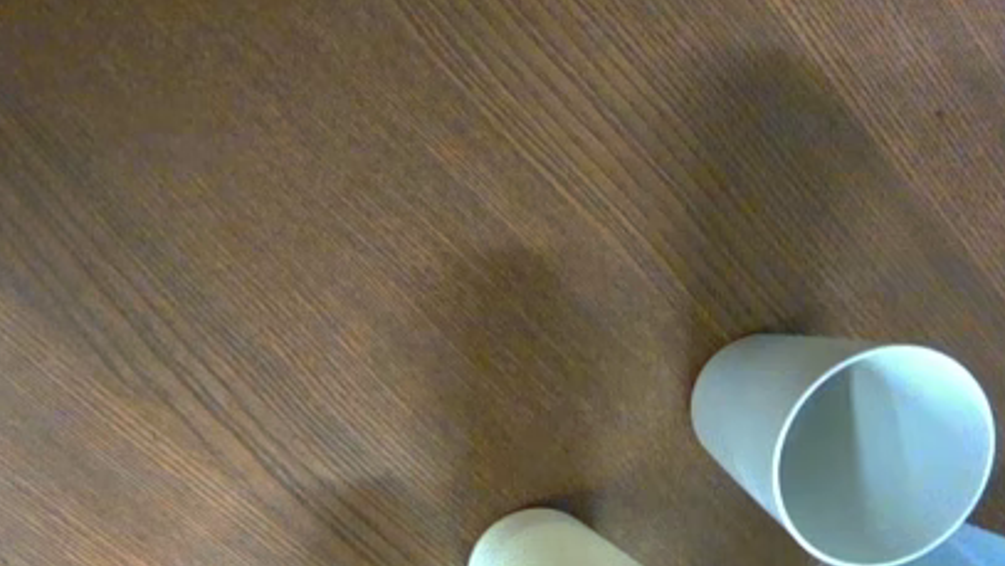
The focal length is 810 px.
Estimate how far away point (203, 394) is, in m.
0.314
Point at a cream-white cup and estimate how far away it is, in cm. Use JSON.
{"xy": [845, 426], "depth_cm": 32.0}
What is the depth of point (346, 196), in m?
0.304
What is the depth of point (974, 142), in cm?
32.7
